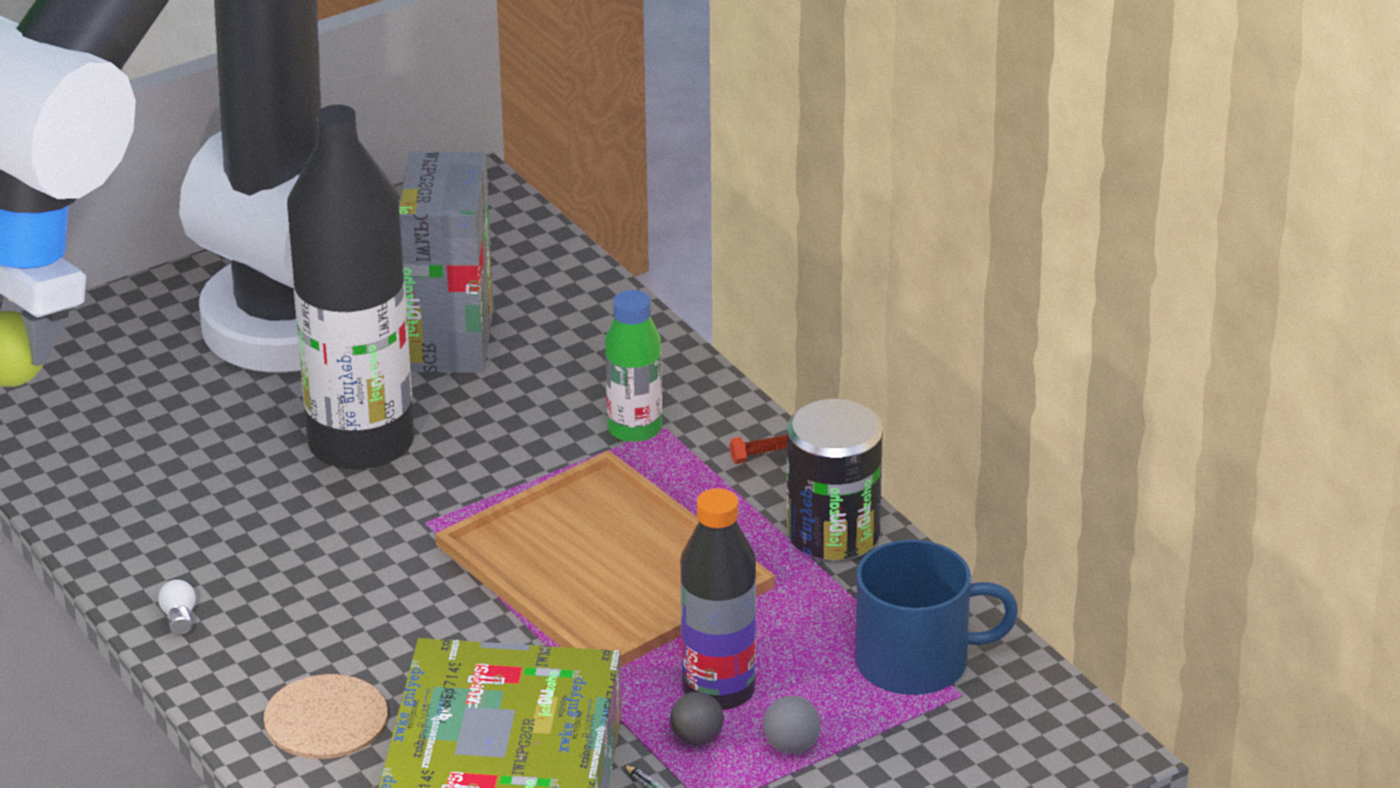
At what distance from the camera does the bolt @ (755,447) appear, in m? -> ~3.08 m
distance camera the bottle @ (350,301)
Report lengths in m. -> ~2.99 m
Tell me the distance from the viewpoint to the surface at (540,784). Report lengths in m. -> ~2.67 m
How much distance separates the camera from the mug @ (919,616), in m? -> ~2.80 m
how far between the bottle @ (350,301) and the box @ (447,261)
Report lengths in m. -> ~0.16 m
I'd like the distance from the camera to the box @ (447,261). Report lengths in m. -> ~3.12 m
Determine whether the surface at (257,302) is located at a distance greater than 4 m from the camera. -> no
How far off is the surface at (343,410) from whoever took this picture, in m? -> ~3.05 m
